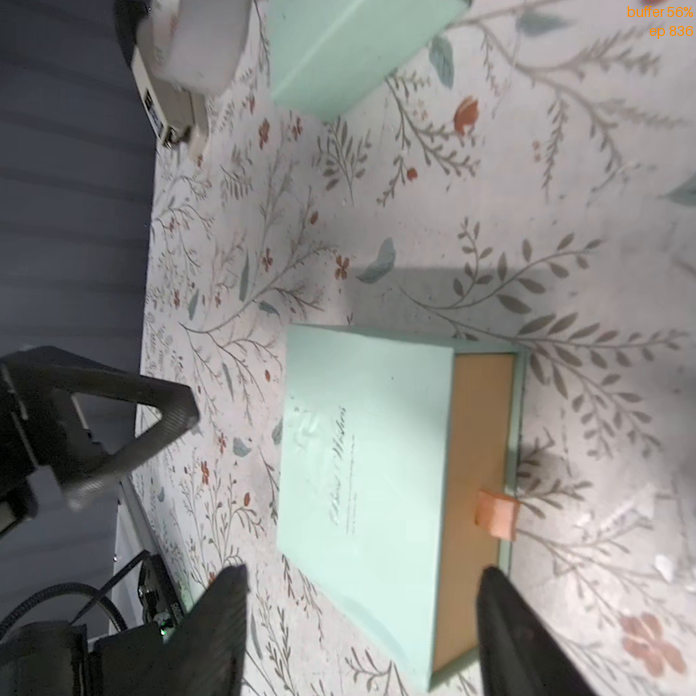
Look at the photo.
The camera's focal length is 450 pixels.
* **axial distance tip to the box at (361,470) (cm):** 5.3
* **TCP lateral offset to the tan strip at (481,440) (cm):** right 3.3
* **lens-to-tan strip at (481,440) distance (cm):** 13.4
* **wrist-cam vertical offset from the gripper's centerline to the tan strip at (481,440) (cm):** up 0.2
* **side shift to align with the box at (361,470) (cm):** left 0.2
